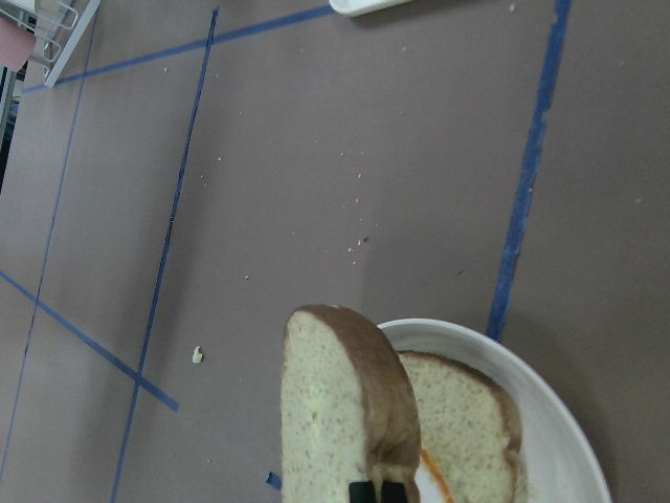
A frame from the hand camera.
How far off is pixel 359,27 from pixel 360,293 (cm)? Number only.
21.4
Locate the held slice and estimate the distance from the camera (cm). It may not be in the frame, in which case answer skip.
335,410, 16.0 centimetres
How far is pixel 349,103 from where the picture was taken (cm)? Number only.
38.7
